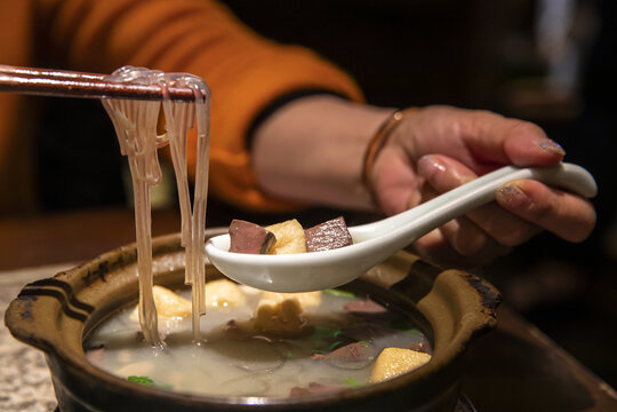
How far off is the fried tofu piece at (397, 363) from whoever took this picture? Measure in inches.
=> Close to 13.0 in.
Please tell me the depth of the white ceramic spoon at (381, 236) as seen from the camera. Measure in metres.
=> About 0.377 m.
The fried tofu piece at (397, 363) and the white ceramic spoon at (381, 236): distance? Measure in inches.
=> My estimate is 2.6 in.
